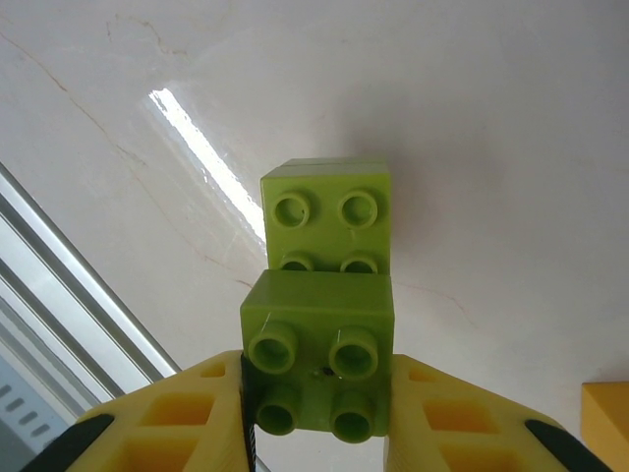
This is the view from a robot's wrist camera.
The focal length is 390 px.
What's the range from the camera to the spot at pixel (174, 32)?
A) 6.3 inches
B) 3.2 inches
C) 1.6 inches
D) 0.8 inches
A

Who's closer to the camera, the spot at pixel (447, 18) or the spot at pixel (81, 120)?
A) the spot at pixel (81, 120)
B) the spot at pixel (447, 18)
B

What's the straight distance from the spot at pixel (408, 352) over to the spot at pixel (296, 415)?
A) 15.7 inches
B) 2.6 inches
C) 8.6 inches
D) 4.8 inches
D

